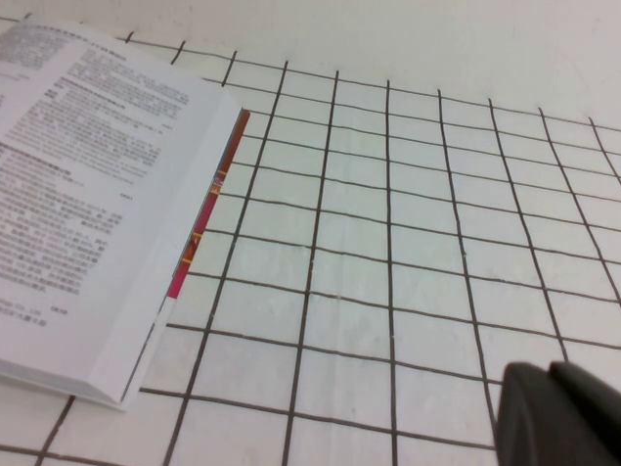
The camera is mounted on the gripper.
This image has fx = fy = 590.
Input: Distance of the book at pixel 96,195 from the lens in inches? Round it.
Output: 14 inches.
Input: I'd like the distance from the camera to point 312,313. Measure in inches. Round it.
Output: 12 inches.
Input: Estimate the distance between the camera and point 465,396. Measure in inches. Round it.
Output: 12 inches.
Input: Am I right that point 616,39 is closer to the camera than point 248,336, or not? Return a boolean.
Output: False
